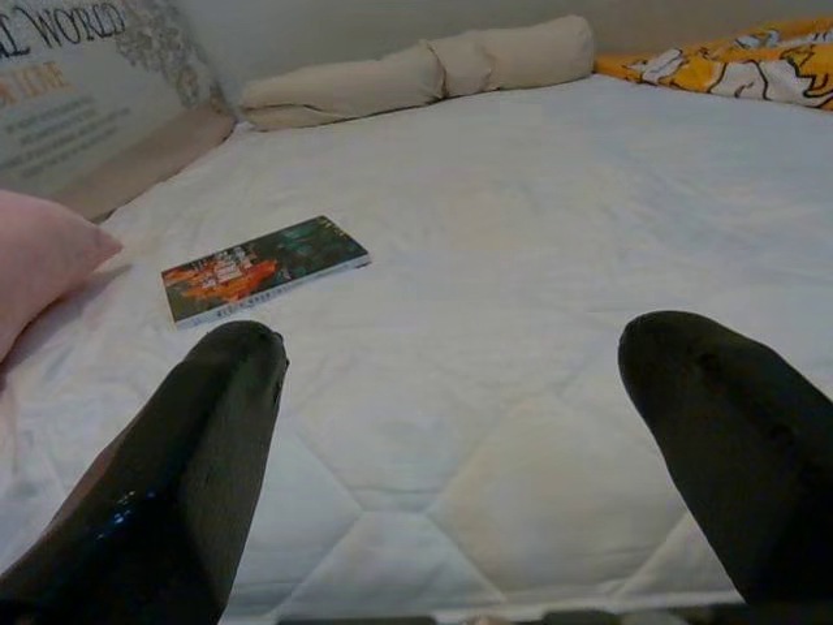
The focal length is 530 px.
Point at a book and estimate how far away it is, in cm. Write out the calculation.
Position in the image: (241, 276)
Edge pixels: (170, 302), (350, 238)
Apparent size = sqrt((350 - 170)^2 + (302 - 238)^2) = 191 px
Actual size: about 19.7 cm
Depth = focal length * actual size / apparent size = 530 * 19.7 / 191 = 54.7 cm
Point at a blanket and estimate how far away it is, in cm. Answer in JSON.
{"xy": [778, 61], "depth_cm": 83.8}
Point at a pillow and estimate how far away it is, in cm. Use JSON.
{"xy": [54, 248], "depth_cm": 52.2}
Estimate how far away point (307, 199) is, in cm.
76.4
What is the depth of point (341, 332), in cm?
44.3
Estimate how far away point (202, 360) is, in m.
0.08
